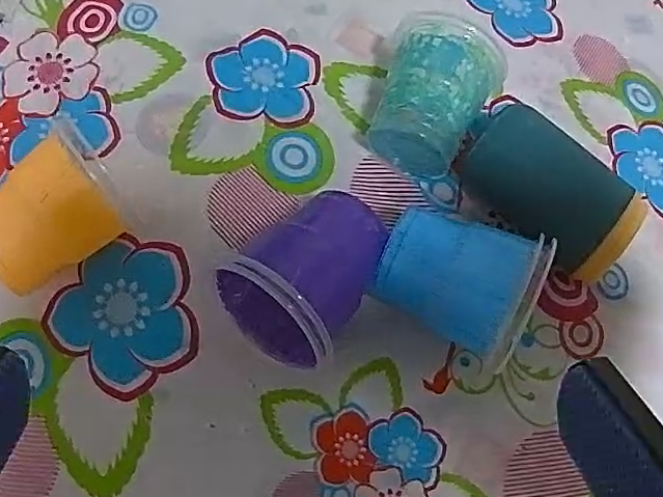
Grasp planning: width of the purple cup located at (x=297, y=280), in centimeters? I'd put it at 5.8 cm.
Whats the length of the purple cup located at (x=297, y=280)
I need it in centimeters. close to 9.4 cm
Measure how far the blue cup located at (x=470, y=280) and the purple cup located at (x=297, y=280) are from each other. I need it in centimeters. Close to 8.5 cm.
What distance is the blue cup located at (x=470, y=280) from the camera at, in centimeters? About 29.6 cm from the camera.
